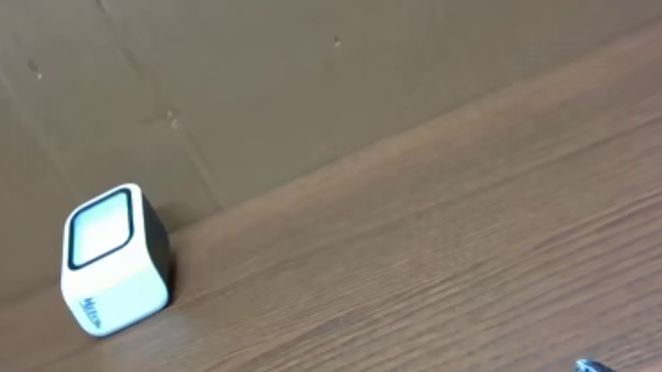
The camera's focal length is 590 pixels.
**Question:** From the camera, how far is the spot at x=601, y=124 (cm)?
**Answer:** 49.5

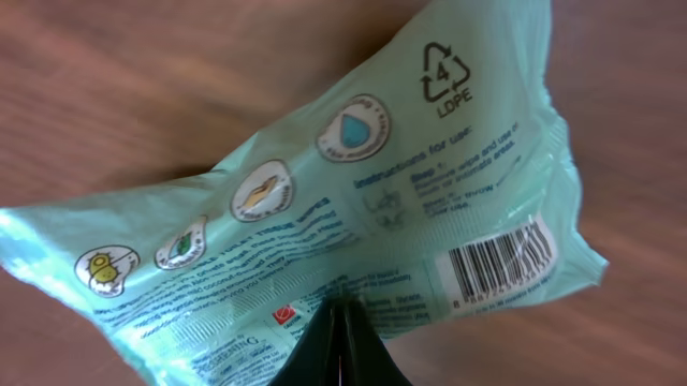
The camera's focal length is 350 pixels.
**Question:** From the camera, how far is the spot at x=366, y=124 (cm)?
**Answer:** 8.4

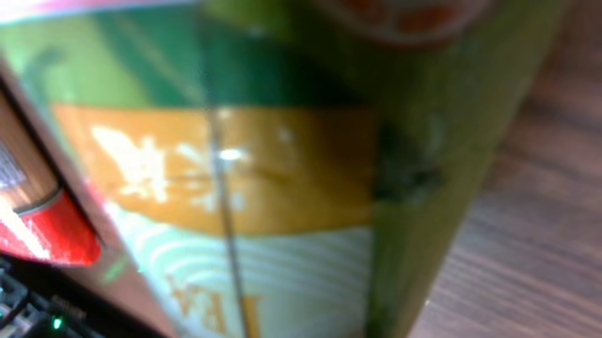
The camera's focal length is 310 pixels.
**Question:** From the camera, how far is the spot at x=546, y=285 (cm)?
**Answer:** 8.4

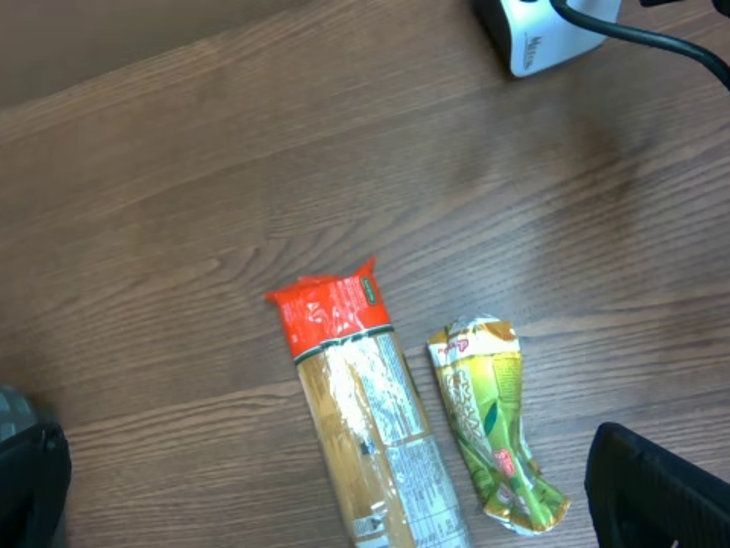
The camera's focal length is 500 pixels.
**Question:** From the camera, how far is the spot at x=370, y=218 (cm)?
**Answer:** 43.6

